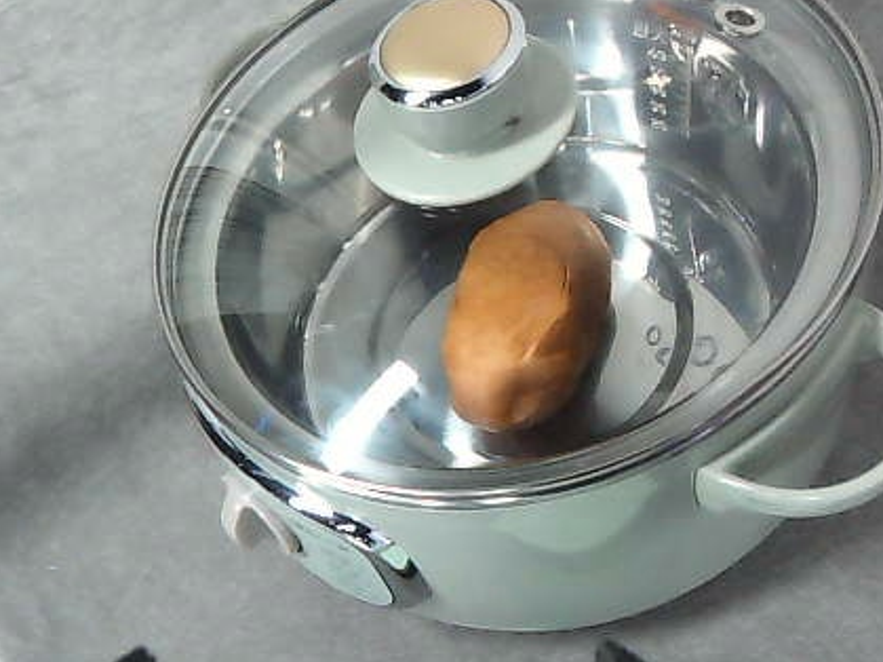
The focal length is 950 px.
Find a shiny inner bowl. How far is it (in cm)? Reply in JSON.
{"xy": [721, 154], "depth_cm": 35.5}
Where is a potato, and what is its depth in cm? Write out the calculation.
Pixel: (534, 281)
Edges: (499, 430), (556, 201)
Span in pixels = sqrt((556 - 499)^2 + (430 - 201)^2) = 236 px
True span: about 8.9 cm
Depth = focal length * true span / span in pixels = 950 * 8.9 / 236 = 35.8 cm
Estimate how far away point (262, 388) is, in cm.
33.2
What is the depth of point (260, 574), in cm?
43.4
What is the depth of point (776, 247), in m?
0.33
